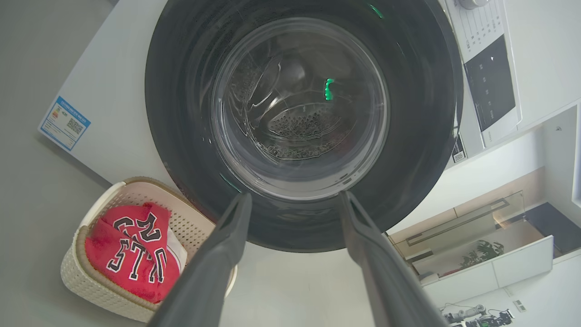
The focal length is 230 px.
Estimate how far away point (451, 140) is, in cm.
33.1
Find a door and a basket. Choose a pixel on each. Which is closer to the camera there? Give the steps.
Door: at (182, 114), depth ≈ 35.7 cm
Basket: at (81, 277), depth ≈ 27.6 cm
Comparison: 27.6 < 35.7
Closer to the camera: basket
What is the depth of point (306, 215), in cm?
41.6
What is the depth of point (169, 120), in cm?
35.7
